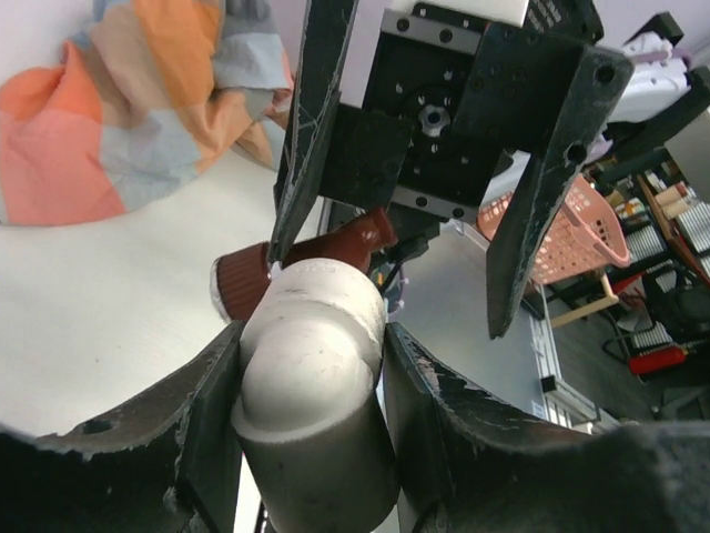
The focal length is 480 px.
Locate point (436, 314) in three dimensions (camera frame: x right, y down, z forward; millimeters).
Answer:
(120, 72, 725)

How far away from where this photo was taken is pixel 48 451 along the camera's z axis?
4.0cm

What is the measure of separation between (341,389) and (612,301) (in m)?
2.879

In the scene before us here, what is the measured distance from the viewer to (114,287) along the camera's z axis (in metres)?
0.395

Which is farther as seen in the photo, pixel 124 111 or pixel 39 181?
pixel 124 111

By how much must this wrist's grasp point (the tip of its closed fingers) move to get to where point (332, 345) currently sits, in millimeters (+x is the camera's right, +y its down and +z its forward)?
(7, -2, -44)

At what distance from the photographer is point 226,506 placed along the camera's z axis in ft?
0.349

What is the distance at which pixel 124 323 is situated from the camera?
1.269ft

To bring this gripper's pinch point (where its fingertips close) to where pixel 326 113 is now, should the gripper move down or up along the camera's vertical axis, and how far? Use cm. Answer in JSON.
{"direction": "up", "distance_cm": 8.3}

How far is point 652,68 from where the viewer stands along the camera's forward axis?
1.389 ft

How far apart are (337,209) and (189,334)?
273 mm

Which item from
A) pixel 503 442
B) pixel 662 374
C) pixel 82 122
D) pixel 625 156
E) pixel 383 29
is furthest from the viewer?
pixel 662 374

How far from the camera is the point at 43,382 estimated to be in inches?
12.83

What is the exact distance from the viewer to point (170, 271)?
440mm

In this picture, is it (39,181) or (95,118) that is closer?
(39,181)

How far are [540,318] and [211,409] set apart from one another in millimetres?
975

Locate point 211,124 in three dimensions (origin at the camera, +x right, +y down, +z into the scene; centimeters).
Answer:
(-14.8, -14.5, 48.2)

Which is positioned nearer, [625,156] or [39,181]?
[39,181]

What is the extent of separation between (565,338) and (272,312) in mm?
3479

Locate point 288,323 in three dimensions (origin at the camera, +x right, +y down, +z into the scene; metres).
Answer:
(-0.015, 0.013, 0.109)

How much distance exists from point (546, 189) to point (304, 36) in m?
0.120

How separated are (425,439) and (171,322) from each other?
14.69 inches

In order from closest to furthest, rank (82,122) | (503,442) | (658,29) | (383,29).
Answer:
(503,442) → (383,29) → (82,122) → (658,29)

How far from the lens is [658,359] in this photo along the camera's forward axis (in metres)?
3.873

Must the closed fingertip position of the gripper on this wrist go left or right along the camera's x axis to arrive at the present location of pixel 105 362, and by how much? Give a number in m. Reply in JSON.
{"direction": "left", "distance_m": 0.184}

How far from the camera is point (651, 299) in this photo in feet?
12.415

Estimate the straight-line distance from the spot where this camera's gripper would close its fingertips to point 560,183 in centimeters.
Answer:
11.7
